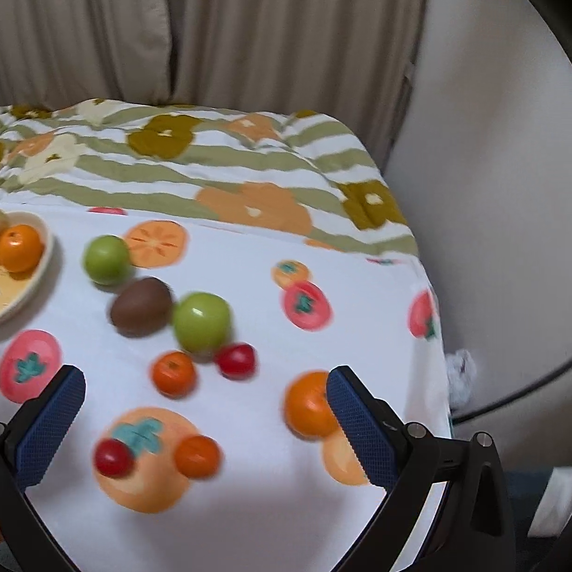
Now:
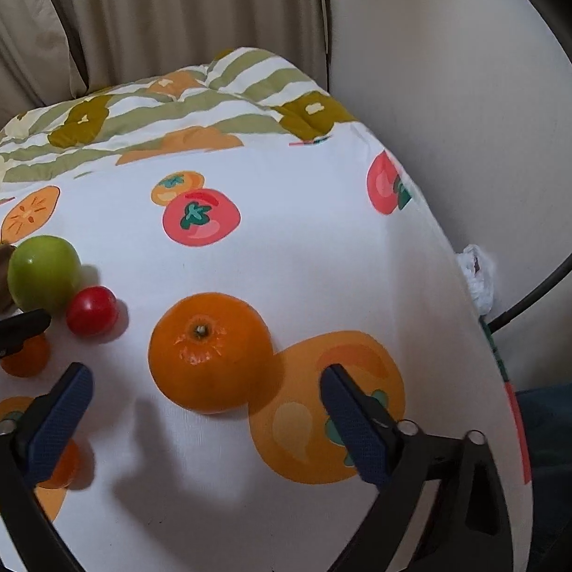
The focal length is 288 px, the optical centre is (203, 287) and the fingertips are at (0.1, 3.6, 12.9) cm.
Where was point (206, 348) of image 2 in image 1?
[321, 407]
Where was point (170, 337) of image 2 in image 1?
[302, 396]
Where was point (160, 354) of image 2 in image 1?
[294, 405]
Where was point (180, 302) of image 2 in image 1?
[305, 373]
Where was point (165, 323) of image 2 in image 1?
[297, 385]
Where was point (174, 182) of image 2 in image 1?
[289, 270]
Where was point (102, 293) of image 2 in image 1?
[250, 351]
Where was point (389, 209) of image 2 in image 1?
[418, 334]
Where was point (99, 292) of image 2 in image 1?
[248, 349]
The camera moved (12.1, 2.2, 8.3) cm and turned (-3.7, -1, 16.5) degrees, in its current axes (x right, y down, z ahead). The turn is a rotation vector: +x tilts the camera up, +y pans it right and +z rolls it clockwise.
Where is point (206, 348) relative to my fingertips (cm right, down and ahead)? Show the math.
Same point in image 1: (321, 407)
Lens distortion: too large to triangulate
Depth ≈ 11.6 cm
Right of the camera = (x − centre x) × depth / focal length = (206 − 203) × 11.6 / 288 = 0.1 cm
Down from the camera = (y − centre y) × depth / focal length = (348 − 287) × 11.6 / 288 = 2.5 cm
Offset = (right, down, depth) − fingertips = (0.1, 2.5, 11.6) − (0.1, 3.6, 12.9) = (0.0, -1.1, -1.3) cm
If I closed now, would that point be between the fingertips? maybe
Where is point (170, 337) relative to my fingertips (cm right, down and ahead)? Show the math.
Same point in image 1: (302, 396)
Lens distortion: too large to triangulate
Depth ≈ 12.5 cm
Right of the camera = (x − centre x) × depth / focal length = (170 − 203) × 12.5 / 288 = -1.4 cm
Down from the camera = (y − centre y) × depth / focal length = (337 − 287) × 12.5 / 288 = 2.2 cm
Offset = (right, down, depth) − fingertips = (-1.4, 2.2, 12.5) − (0.1, 3.6, 12.9) = (-1.5, -1.4, -0.4) cm
If I closed now, would that point be between the fingertips? maybe
